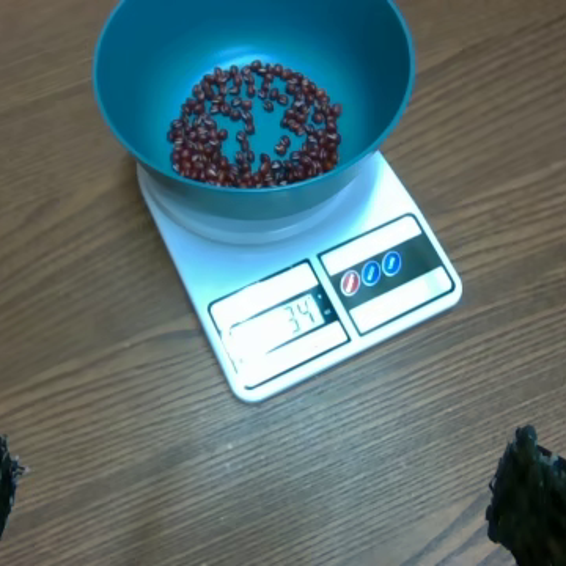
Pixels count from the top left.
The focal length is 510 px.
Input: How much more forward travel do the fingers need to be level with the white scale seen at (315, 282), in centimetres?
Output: Around 20cm forward.
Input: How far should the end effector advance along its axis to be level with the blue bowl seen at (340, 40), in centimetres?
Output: Roughly 28cm ahead of the tips.
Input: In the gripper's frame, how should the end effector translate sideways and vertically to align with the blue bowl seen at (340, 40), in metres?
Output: The in-plane displacement from the gripper axis to the blue bowl seen at (340, 40) amounts to 0.05m to the right and 0.07m up.
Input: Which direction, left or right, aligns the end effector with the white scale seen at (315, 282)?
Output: The answer is right.
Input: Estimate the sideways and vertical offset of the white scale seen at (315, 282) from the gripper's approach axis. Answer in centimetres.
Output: Aligning the claw with the white scale seen at (315, 282) in gripper coordinates takes 3cm to the right and 6cm down.
